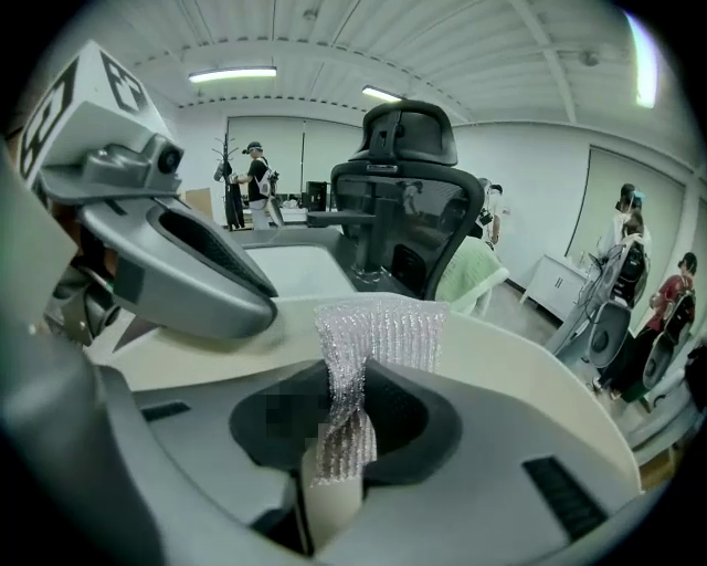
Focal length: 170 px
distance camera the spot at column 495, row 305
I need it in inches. 64.9 inches
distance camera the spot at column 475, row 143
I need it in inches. 85.2 inches
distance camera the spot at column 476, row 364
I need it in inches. 4.2 inches
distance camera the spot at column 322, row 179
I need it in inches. 145.6 inches
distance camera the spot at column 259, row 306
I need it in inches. 2.9 inches
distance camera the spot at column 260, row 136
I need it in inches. 107.7 inches
